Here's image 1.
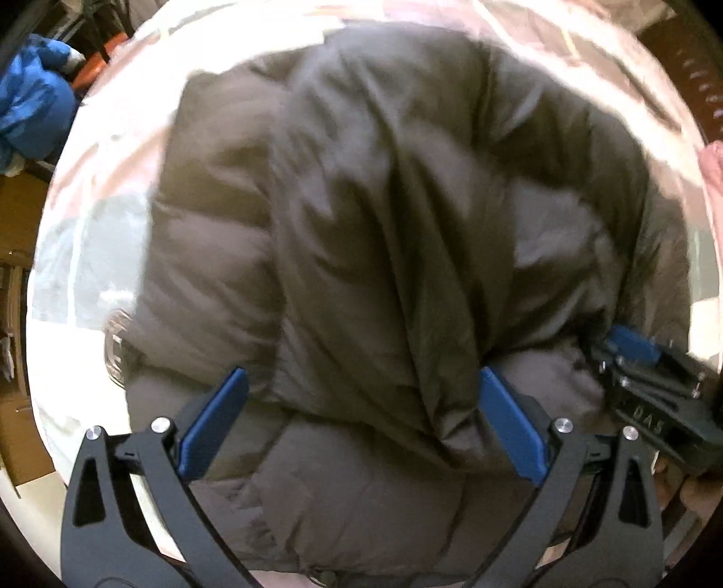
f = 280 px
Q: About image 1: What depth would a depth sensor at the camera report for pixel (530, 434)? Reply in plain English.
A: It's roughly 6.5 cm from the lens.
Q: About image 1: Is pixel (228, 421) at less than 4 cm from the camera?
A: no
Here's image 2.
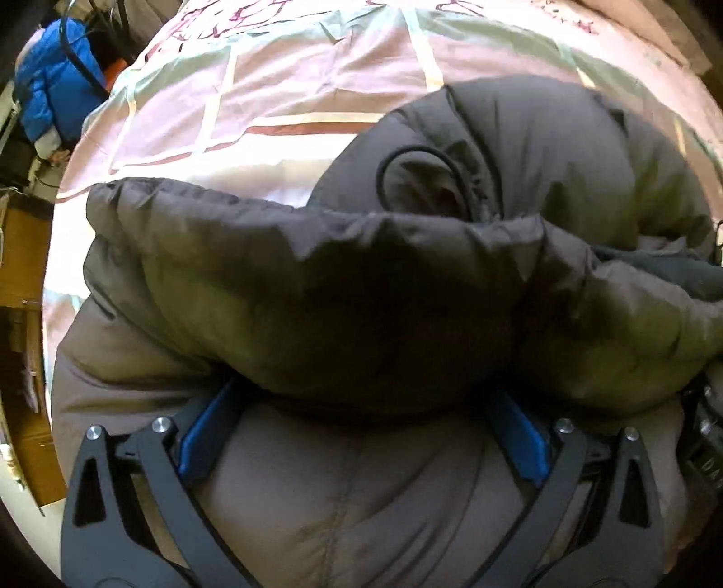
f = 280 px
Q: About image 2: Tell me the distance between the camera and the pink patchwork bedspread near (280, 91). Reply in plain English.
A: 21.0 cm from the camera.
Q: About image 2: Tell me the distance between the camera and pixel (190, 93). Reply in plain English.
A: Estimated at 23.0 cm.
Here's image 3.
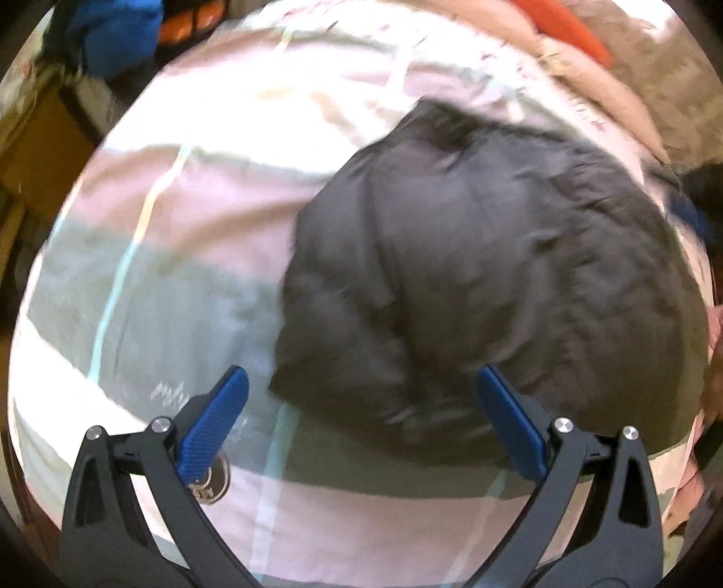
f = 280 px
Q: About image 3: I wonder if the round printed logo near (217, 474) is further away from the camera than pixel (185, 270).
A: no
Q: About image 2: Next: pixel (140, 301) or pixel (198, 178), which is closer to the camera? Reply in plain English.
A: Pixel (140, 301), I think.
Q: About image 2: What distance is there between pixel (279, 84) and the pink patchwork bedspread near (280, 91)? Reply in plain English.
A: That's roughly 1.2 cm.
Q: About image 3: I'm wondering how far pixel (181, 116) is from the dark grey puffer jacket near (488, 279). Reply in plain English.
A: I get 40.1 cm.
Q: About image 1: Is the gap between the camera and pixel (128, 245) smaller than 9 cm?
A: no
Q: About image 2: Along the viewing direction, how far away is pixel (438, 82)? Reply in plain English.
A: Pixel (438, 82) sits about 20.0 cm away.
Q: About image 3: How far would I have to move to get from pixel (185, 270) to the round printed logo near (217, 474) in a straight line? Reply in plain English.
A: It comes to 18.4 cm.
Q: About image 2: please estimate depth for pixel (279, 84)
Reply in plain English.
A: Somewhere near 21.1 cm.
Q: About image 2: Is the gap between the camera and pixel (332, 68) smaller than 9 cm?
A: no
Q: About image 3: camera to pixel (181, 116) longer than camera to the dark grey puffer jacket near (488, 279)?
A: yes
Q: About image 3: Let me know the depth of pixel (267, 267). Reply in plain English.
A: Roughly 23.0 cm from the viewpoint.
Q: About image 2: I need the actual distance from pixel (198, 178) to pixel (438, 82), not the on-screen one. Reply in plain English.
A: The distance is about 23.6 cm.
